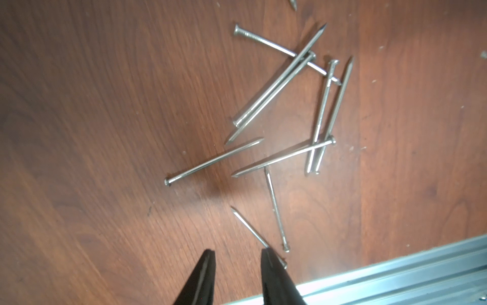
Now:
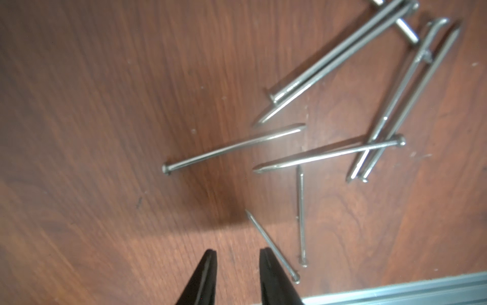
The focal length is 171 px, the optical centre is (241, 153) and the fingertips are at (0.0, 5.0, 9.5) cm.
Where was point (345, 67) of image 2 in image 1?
[282, 96]
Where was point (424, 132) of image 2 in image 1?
[355, 131]
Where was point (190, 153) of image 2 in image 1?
[184, 168]
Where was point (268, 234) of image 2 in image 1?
[253, 227]
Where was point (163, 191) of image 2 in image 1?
[167, 199]
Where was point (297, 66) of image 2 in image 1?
[249, 100]
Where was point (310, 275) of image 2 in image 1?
[297, 262]
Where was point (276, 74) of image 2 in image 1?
[236, 107]
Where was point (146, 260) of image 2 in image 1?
[158, 261]
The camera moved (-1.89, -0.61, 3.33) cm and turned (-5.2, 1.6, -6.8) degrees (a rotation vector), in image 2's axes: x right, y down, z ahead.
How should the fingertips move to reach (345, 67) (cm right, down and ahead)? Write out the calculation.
Match in image 1: (282, 96)
Lens distortion: small
With the camera's turn undone = (282, 96) rotated by (5.2, -1.6, 6.8) degrees = (286, 84)
Disparity in x = 286 − 345 = -59 px
Pixels from centre = 286 − 241 = 45 px
Depth = (focal length × move right − pixels from centre × move ahead) ÷ disparity = (171 × (-1.89) − 45 × 3.33) ÷ (-59) = (-323.19 − 149.85) ÷ (-59) = -473.04 ÷ (-59) = 8.0 cm
Right of the camera ≈ 4.9 cm
Down from the camera ≈ -3.8 cm
Offset = (right, down, depth) − fingertips = (4.9, -3.8, 8.0) − (0.0, 5.0, 9.5) = (4.9, -8.8, -1.5) cm
Between the fingers? no
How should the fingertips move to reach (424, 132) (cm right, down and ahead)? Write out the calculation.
Match in image 1: (355, 131)
Lens distortion: small
With the camera's turn undone = (355, 131) rotated by (5.2, -1.6, 6.8) degrees = (352, 129)
Disparity in x = 352 − 424 = -72 px
Pixels from centre = 352 − 241 = 111 px
Depth = (focal length × move right − pixels from centre × move ahead) ÷ disparity = (171 × (-1.89) − 111 × 3.33) ÷ (-72) = (-323.19 − 369.63) ÷ (-72) = -692.82 ÷ (-72) = 9.6 cm
Right of the camera = (x − centre x) × depth ÷ focal length = (424 − 241) × 9.6 ÷ 171 = 10.3 cm
Down from the camera = (y − centre y) × depth ÷ focal length = (132 − 153) × 9.6 ÷ 171 = -1.2 cm
Offset = (right, down, depth) − fingertips = (10.3, -1.2, 9.6) − (0.0, 5.0, 9.5) = (10.3, -6.2, 0.1) cm
Between the fingers? no
